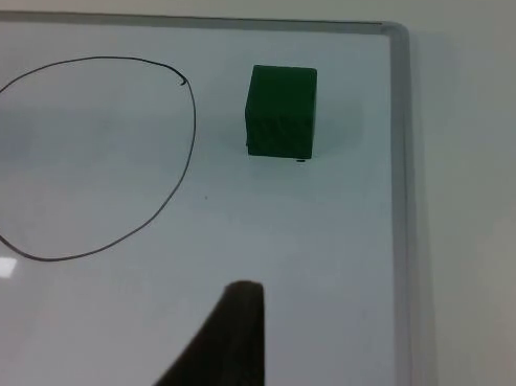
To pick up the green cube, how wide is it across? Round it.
5 cm
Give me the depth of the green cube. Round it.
45 cm
